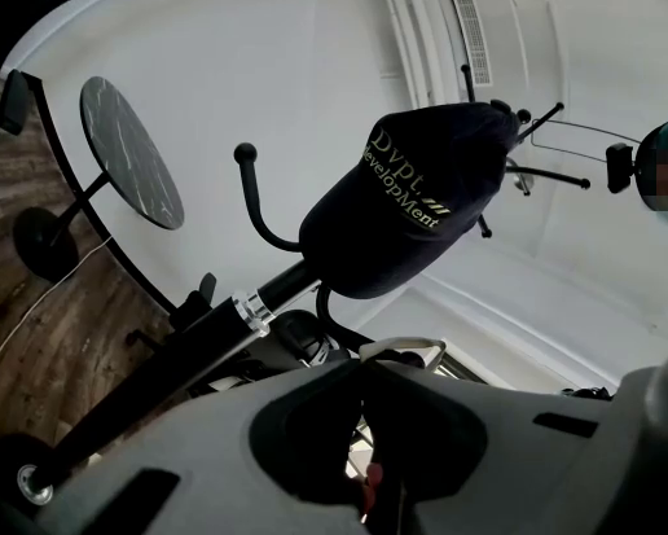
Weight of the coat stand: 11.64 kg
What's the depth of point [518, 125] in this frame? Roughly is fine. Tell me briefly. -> 9 centimetres from the camera.
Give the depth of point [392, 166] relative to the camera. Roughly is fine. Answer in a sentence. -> It's 12 centimetres away.
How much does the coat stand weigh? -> The coat stand weighs 11.64 kg.
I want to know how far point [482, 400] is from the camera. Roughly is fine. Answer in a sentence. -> The camera is 5 centimetres from point [482, 400].
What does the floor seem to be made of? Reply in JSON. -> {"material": "wood"}
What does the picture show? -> A tilted wrist or gripper camera view of a room with a dark cap hanging on a black coat stand, a small side table on a wooden floor, and pale walls.
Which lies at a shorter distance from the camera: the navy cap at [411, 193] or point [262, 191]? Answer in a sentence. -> That's the navy cap at [411, 193].
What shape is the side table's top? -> Round
